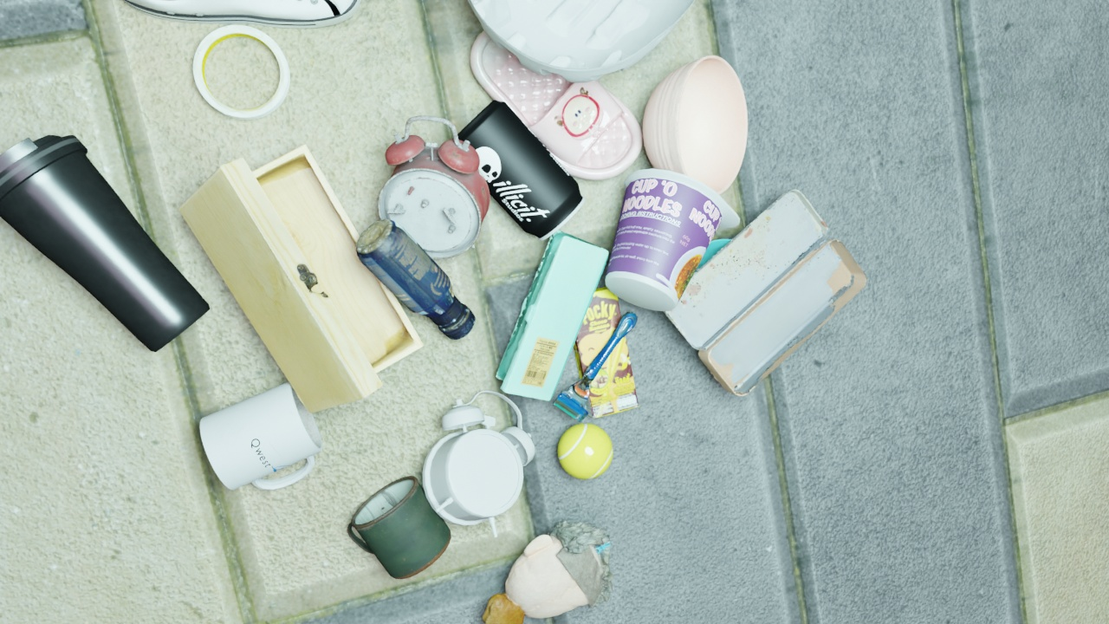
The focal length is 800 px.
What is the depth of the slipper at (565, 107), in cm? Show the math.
Edges: (481, 32), (623, 172)
Real span parallel to the image plane: about 22.3 cm
Apparent span = sqrt((623 - 481)^2 + (172 - 32)^2) = 199 px
Depth = focal length * real span / apparent span = 800 * 22.3 / 199 = 89.6 cm
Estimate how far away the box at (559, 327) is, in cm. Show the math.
Edges: (582, 240), (520, 395)
Real span parallel to the image plane: about 18.6 cm
Apparent span = sqrt((582 - 520)^2 + (395 - 240)^2) = 167 px
Depth = focal length * real span / apparent span = 800 * 18.6 / 167 = 89.1 cm
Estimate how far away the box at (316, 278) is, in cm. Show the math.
Edges: (231, 161), (376, 390)
Real span parallel to the image plane: about 27.9 cm
Apparent span = sqrt((376 - 231)^2 + (390 - 161)^2) = 271 px
Depth = focal length * real span / apparent span = 800 * 27.9 / 271 = 82.4 cm
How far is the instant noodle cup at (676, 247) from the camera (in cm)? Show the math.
Edges: (699, 181), (612, 293)
Real span parallel to the image plane: about 15.6 cm
Apparent span = sqrt((699 - 612)^2 + (293 - 181)^2) = 142 px
Depth = focal length * real span / apparent span = 800 * 15.6 / 142 = 87.9 cm
